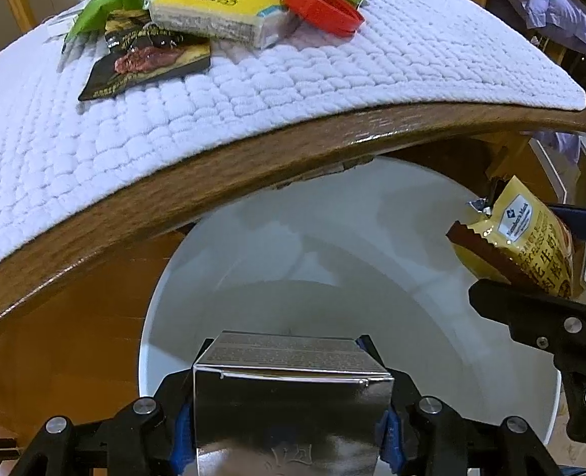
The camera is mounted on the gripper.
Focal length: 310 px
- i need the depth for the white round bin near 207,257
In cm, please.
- 18.0cm
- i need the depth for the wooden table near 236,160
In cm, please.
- 10.5cm
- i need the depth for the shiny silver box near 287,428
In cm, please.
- 7.0cm
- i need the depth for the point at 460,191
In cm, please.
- 20.4cm
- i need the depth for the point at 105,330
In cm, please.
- 70.1cm
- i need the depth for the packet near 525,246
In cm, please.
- 9.0cm
